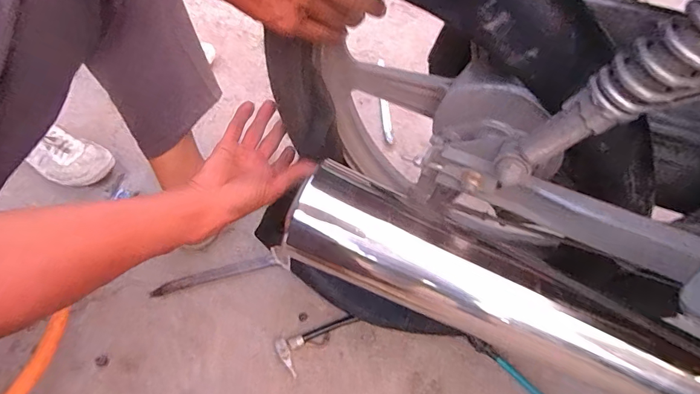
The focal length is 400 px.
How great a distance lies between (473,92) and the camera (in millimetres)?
389

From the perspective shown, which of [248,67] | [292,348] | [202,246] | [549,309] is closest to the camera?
[549,309]

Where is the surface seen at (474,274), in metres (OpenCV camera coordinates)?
(0.097, 0.061, 0.317)

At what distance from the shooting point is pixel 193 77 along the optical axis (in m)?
0.60

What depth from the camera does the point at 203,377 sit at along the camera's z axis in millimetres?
573

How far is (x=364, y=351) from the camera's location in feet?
1.95

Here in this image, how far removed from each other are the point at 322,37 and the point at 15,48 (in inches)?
12.92

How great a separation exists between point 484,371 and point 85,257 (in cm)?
51.3

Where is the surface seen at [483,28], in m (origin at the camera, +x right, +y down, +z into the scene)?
(0.104, -0.132, 0.315)

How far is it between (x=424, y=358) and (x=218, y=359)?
0.30m

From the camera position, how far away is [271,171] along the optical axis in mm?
533

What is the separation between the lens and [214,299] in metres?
0.64

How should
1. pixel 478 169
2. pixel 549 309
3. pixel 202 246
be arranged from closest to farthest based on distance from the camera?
pixel 549 309 < pixel 478 169 < pixel 202 246

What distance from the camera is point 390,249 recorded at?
0.32m

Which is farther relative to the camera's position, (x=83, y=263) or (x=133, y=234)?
(x=133, y=234)

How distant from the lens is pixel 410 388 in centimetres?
56.4

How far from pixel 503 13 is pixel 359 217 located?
18.7 cm

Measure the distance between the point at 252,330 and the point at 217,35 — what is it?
83.7cm

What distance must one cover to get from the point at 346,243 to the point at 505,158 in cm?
14.4

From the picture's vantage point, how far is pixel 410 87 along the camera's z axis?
45.4 cm

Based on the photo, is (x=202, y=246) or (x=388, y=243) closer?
(x=388, y=243)

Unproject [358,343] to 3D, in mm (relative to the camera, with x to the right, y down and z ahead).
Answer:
(13, 217, 600)

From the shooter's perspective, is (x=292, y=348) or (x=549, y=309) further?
(x=292, y=348)
